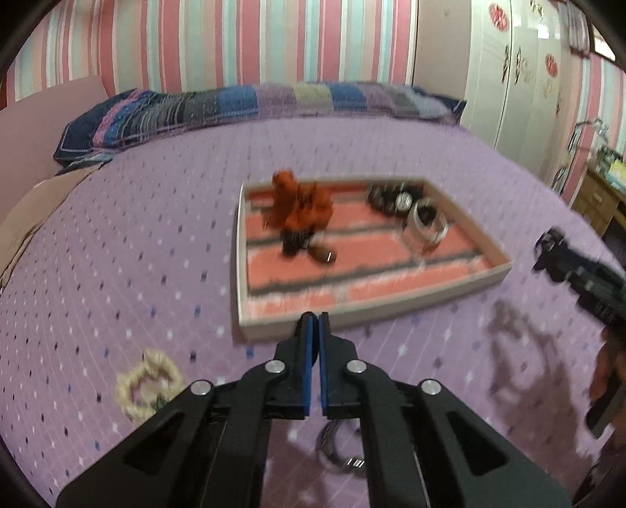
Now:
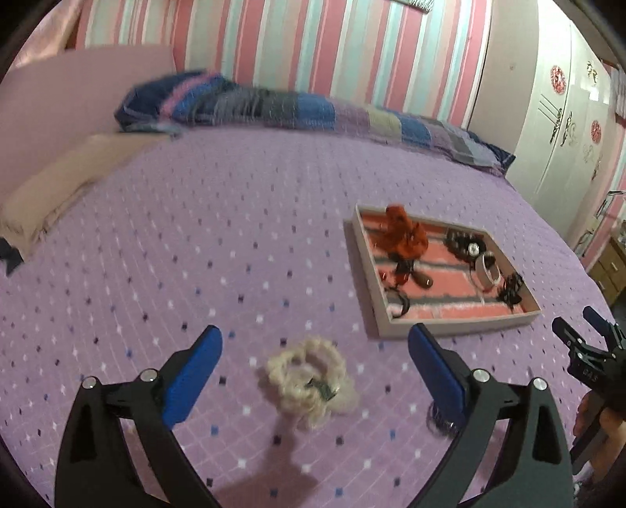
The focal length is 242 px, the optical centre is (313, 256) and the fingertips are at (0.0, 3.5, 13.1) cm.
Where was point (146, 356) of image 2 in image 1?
[57, 380]
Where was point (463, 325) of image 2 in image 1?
[380, 308]
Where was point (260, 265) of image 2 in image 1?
[140, 276]
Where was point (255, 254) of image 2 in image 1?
[138, 265]
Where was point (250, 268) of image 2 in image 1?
[131, 282]
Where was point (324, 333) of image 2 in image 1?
[184, 343]
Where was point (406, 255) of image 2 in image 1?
[296, 228]
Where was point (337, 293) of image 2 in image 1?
[207, 293]
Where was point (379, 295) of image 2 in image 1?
[237, 290]
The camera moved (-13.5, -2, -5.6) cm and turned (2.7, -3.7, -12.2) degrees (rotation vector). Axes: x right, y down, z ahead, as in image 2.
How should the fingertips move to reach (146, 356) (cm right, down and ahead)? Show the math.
Match in image 1: (57, 380)
Lens distortion: too large to triangulate
Estimated depth ≈ 18.6 cm
Right of the camera ≈ -16.9 cm
Down from the camera ≈ 10.2 cm
Offset = (right, down, depth) - fingertips = (-16.9, 10.2, 18.6) - (0.0, 3.5, 13.1) = (-16.9, 6.7, 5.5) cm
Would the fingertips close on that exact spot? no
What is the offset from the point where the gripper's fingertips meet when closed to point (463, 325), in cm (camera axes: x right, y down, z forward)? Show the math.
Match in image 1: (380, 308)
Lens distortion: too large to triangulate
Estimated depth ≈ 25.0 cm
Right of the camera ≈ 18.6 cm
Down from the camera ≈ 8.6 cm
Offset = (right, down, depth) - fingertips = (18.6, 8.6, 25.0) - (0.0, 3.5, 13.1) = (18.6, 5.1, 11.9) cm
Would the fingertips close on that exact spot? no
